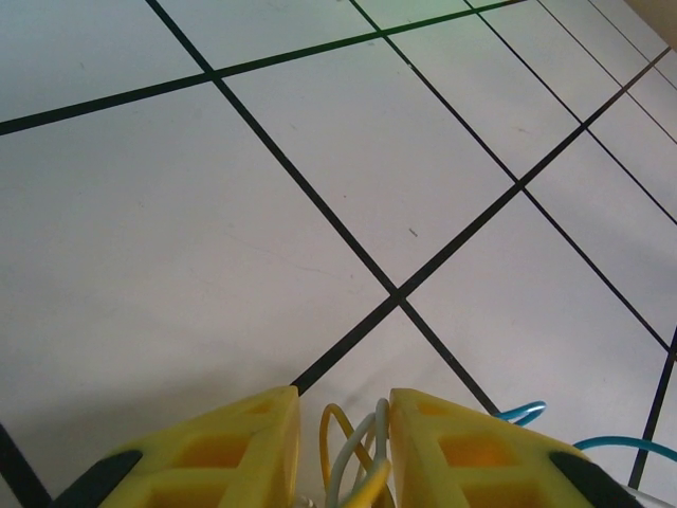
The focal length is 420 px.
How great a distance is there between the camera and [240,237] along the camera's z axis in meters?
0.122

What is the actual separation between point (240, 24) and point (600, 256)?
0.622ft

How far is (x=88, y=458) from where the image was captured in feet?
0.278

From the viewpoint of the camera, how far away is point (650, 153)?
279mm

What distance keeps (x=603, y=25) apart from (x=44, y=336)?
46.0 centimetres

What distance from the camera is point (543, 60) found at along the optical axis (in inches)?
10.78

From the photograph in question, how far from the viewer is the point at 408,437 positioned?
2.89 inches

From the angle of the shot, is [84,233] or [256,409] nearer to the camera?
[256,409]

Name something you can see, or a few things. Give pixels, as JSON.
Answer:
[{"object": "blue cable", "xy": [522, 413]}]

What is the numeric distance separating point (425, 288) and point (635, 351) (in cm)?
10.5

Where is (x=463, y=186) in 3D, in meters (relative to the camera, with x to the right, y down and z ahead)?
(0.054, -0.029, 0.177)

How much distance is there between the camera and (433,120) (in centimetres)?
19.0

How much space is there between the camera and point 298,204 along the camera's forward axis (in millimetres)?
136

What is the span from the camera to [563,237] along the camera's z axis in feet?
0.627

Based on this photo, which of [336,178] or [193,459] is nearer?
[193,459]

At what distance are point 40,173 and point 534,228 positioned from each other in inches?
7.17

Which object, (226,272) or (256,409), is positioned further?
(226,272)

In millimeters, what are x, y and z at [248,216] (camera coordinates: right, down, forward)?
(-27, -12, 126)
